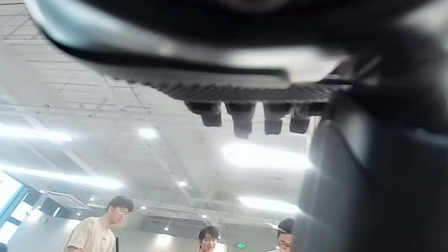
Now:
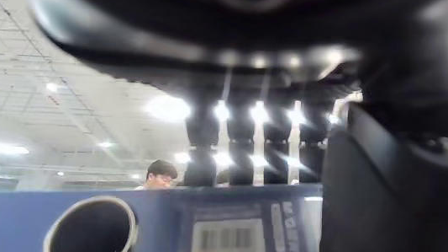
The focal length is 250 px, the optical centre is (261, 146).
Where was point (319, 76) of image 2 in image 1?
on the gripper
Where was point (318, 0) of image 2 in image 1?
on the gripper
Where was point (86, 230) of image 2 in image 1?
out of view
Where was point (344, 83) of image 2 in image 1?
on the gripper
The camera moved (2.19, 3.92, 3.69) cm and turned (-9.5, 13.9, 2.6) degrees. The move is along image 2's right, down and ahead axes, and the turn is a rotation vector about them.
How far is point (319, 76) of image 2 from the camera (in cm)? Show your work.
In image 1: it moves with the camera, so can't triangulate
Depth ≈ 5.5 cm
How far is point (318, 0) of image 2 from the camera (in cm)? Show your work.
In image 1: it moves with the camera, so can't triangulate
Depth ≈ 4.2 cm
